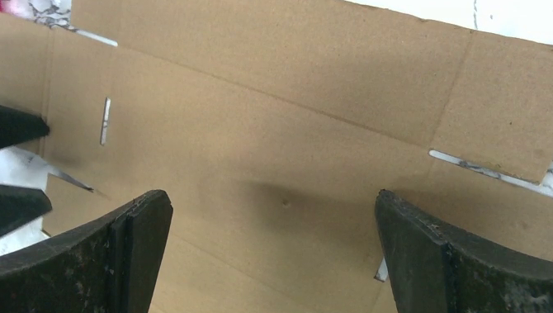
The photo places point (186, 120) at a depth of 19.0 centimeters.
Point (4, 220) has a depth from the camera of 16.6 centimeters.
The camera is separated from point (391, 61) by 14.2 centimeters.
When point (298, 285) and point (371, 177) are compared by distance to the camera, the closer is point (371, 177).
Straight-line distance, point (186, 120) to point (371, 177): 10.0 centimeters.
